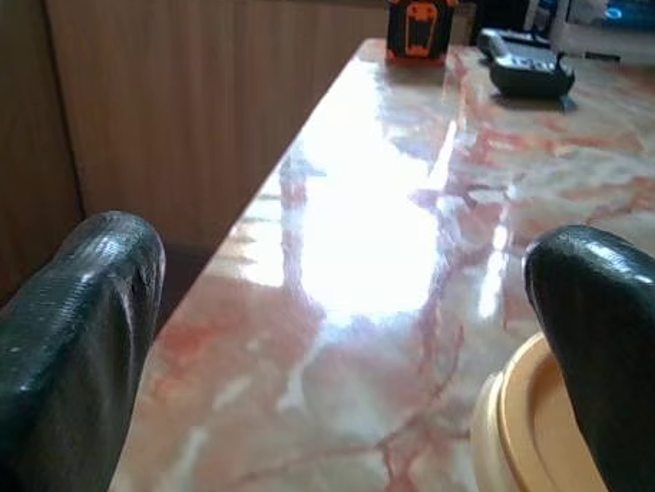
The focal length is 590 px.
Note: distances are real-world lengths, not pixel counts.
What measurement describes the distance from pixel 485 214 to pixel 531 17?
792 mm

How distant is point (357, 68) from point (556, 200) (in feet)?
1.19

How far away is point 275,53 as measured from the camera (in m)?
1.18

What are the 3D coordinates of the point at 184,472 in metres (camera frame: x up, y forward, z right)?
(-0.088, 0.229, -0.056)

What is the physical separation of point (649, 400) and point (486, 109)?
577mm

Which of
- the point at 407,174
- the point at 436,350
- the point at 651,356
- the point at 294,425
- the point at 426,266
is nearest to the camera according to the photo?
the point at 651,356

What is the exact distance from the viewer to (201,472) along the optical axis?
229 mm

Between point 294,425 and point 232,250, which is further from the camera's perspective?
point 232,250

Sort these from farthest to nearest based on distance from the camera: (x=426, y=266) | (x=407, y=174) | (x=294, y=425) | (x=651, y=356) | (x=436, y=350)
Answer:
(x=407, y=174) → (x=426, y=266) → (x=436, y=350) → (x=294, y=425) → (x=651, y=356)

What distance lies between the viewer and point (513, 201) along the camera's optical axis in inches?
17.11

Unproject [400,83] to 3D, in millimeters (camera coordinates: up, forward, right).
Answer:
(190, 671, 86)

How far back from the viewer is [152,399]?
0.848 feet

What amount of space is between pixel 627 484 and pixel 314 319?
237 millimetres

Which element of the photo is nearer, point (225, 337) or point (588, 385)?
point (588, 385)

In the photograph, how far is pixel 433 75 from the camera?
711mm

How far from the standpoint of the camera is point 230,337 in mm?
295

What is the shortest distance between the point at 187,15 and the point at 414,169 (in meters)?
0.90

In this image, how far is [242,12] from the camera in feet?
3.78

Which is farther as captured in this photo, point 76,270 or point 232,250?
point 232,250

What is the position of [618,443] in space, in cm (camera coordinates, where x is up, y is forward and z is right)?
(-2.7, 8.1, 4.0)

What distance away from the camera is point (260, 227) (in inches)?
15.19

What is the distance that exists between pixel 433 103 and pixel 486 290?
33.0cm

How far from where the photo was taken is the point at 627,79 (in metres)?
0.74
